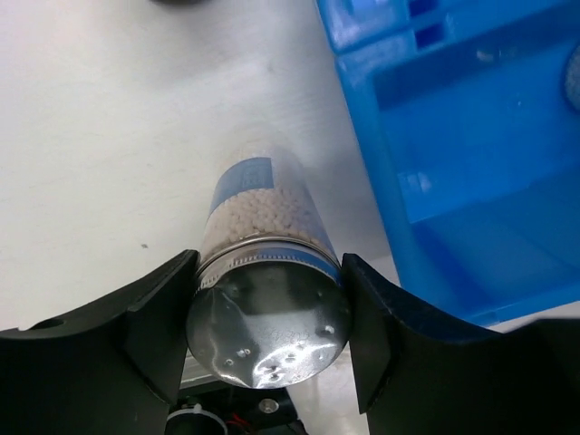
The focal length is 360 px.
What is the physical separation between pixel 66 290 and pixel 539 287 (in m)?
0.348

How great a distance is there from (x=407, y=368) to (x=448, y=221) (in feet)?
0.723

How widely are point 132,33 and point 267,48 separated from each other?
0.088 metres

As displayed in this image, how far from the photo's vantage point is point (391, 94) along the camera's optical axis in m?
0.241

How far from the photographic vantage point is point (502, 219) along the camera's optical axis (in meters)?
0.244

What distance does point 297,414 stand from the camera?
1.190 feet

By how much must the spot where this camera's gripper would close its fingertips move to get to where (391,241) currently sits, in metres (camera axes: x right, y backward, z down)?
(0.055, -0.013, -0.007)

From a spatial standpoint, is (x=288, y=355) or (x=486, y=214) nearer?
(x=288, y=355)

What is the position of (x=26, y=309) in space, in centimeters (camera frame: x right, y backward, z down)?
(-23.2, -31.8, 8.0)

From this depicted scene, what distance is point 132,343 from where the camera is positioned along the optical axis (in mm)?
86

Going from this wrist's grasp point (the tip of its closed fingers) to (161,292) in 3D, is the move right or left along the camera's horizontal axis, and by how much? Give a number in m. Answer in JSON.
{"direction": "left", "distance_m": 0.031}

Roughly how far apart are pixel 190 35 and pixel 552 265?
0.255m

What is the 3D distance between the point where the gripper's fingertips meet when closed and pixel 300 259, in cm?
3.8

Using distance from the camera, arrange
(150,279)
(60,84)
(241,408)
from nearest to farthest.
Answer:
(150,279) < (60,84) < (241,408)

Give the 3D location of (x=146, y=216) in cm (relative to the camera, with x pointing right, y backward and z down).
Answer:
(-10.8, -28.0, -0.4)

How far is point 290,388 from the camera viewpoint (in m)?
0.346

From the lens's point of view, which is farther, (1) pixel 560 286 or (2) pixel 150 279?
(1) pixel 560 286

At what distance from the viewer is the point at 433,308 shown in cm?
8.7

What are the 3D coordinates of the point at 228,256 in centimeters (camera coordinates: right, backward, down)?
(-1.8, -11.7, 1.2)

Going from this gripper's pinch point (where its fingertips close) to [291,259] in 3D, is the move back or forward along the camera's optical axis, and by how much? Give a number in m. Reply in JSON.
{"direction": "back", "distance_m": 0.038}

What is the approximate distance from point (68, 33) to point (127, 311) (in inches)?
8.93

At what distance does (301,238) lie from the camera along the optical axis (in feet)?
0.411

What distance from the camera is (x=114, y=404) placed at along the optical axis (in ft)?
0.257

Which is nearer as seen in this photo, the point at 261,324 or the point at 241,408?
the point at 261,324

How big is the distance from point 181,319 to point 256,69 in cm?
17.7

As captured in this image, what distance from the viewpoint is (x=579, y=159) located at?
0.259 metres

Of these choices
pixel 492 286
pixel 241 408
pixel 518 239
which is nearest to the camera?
pixel 492 286
